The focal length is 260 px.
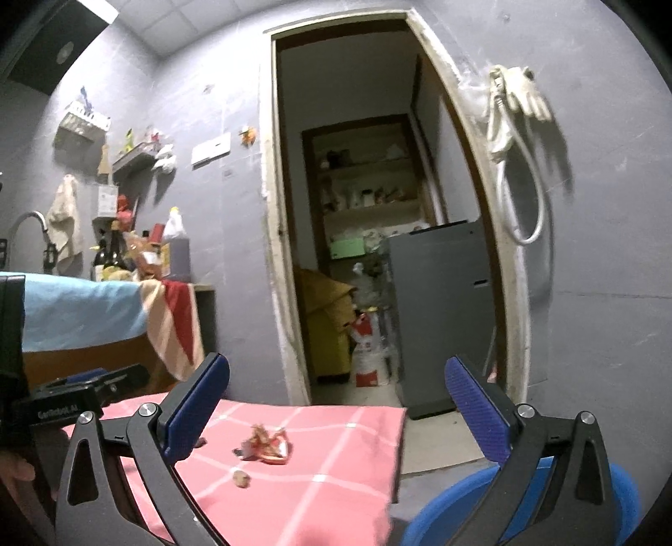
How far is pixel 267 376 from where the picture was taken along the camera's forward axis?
752 millimetres

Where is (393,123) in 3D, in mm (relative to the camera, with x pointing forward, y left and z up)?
(1906, -517, 1359)

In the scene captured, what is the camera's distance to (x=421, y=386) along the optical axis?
1.024 metres

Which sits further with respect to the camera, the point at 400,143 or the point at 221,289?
the point at 400,143

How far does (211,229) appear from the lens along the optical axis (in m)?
0.786

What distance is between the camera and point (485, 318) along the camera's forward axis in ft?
3.257

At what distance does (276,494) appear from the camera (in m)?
0.164

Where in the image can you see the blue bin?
(454, 513)

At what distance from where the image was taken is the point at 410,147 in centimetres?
185.4

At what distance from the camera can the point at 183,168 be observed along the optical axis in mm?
816

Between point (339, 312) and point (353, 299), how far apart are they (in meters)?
0.160

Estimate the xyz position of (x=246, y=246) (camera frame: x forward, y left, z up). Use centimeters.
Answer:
(76.6, 27.1, 10.5)

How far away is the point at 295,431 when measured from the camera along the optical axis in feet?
0.972

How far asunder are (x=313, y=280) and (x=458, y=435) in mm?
1250

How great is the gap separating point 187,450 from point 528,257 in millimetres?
854

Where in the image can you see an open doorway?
(370,252)

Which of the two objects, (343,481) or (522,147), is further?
(522,147)

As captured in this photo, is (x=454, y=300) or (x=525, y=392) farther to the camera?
(x=454, y=300)

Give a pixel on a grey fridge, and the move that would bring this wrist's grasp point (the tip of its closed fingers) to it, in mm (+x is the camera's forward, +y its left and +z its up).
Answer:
[441, 311], offset (889, -454, -95)

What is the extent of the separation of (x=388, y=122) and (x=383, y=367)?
1967 millimetres

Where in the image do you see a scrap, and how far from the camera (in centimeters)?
[242, 479], 18.6 centimeters
